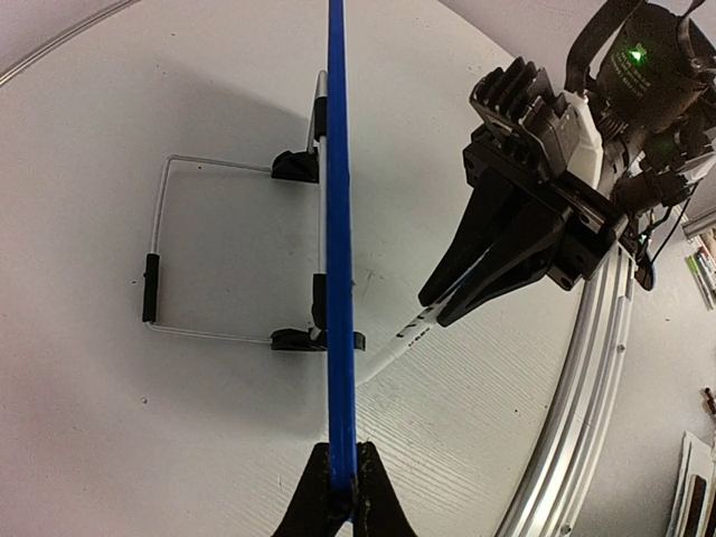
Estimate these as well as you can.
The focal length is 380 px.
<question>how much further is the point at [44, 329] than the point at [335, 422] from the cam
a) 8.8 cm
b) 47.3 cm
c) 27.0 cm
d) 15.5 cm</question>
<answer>d</answer>
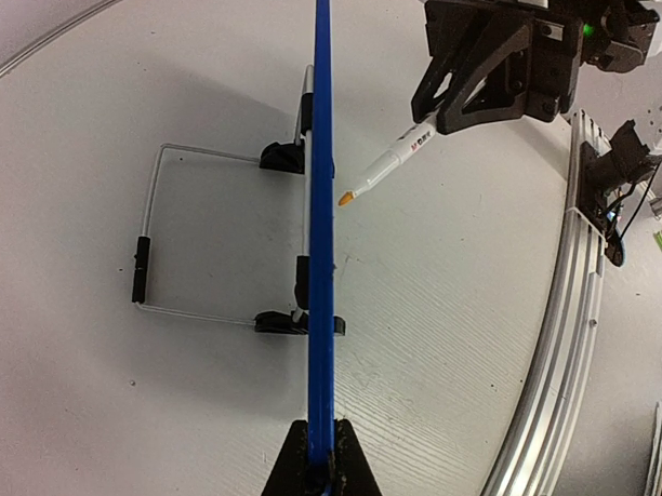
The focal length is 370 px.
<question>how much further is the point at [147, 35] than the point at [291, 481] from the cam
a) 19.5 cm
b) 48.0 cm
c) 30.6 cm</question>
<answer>c</answer>
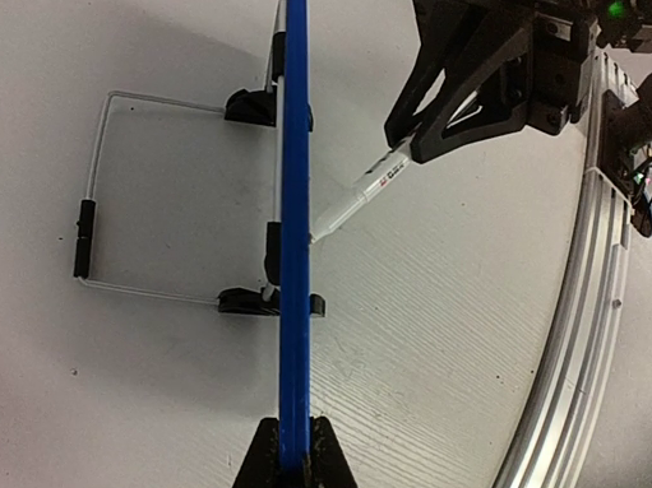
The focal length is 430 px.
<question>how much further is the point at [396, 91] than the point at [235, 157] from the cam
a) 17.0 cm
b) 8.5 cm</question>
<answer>b</answer>
